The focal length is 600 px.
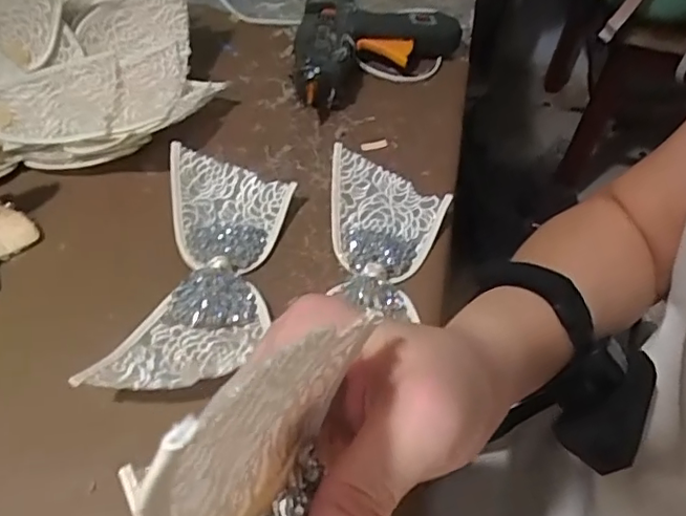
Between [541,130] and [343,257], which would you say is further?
[541,130]

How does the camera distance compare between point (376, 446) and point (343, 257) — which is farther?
point (343, 257)

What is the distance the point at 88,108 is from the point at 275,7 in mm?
265

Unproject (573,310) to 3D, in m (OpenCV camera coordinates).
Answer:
(0.110, 0.025, 0.286)

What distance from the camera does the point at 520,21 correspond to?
5.381ft

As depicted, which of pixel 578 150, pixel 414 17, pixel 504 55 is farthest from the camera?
pixel 504 55

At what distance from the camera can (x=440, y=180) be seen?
0.498m

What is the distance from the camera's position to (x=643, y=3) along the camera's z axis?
1087 millimetres

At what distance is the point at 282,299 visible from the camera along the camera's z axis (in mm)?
411

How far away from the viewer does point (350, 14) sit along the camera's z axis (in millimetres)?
598

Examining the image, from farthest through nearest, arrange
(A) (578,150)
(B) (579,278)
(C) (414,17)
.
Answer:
(A) (578,150)
(C) (414,17)
(B) (579,278)

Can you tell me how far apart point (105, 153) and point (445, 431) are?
0.385 metres

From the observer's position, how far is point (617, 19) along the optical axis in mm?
1090

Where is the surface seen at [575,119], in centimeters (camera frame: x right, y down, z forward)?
(67.2, -40.2, 171.6)

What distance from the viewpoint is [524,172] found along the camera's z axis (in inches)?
60.91

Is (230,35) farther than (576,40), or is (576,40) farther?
(576,40)

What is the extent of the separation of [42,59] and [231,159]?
0.604 feet

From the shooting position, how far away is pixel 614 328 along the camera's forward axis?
1.169ft

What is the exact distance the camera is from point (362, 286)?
1.328 feet

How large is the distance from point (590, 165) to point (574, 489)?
130.3 cm

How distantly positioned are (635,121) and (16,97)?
1.418m

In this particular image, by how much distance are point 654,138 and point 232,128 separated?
1362mm

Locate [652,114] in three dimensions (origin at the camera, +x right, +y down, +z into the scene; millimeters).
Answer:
(773, -357, 1475)
